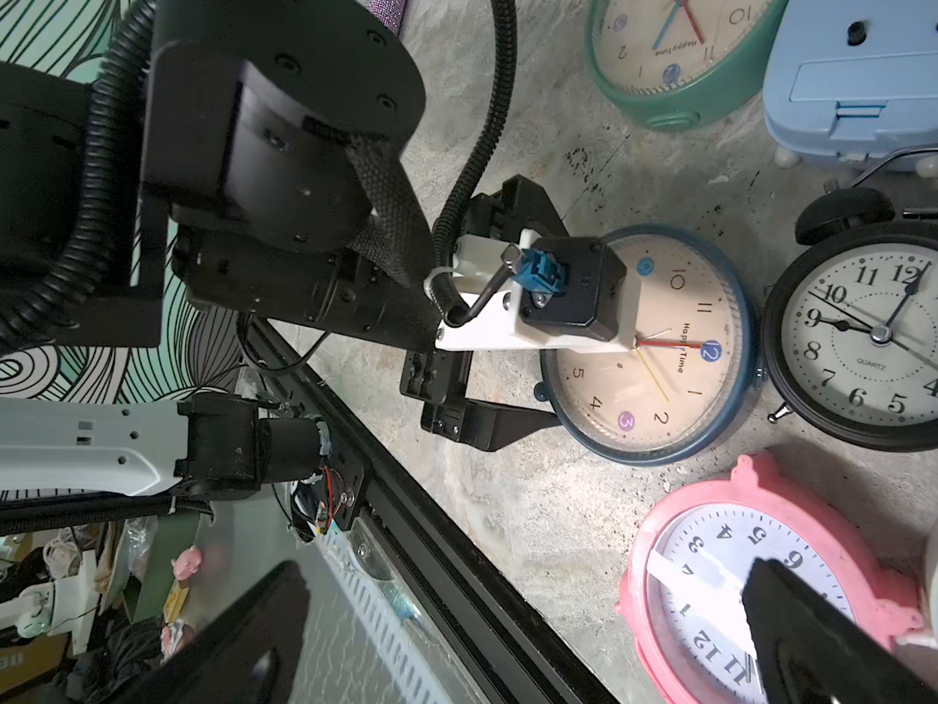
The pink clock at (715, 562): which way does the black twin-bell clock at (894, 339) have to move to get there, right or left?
left
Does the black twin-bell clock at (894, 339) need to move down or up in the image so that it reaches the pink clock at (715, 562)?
down
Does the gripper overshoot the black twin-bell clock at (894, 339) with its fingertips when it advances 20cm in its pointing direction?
yes
